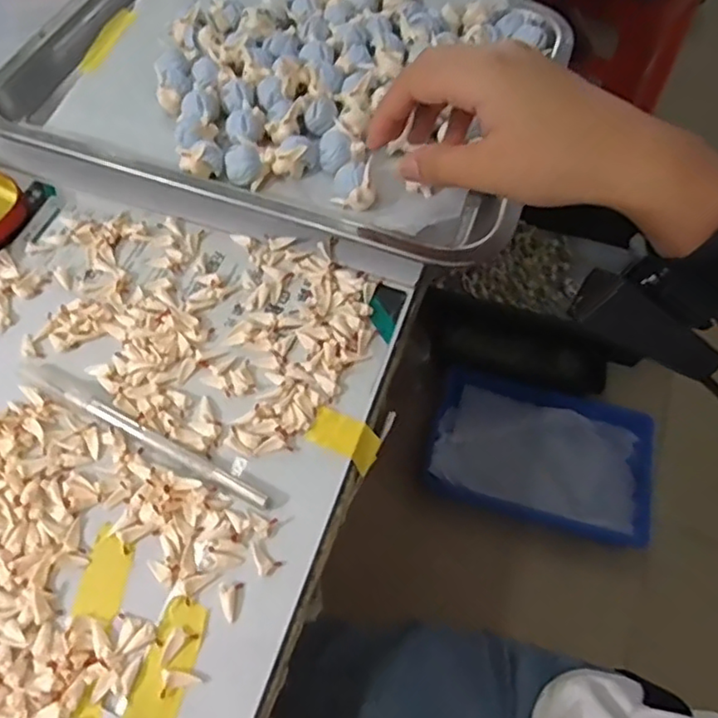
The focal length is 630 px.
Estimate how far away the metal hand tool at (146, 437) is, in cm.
30.7
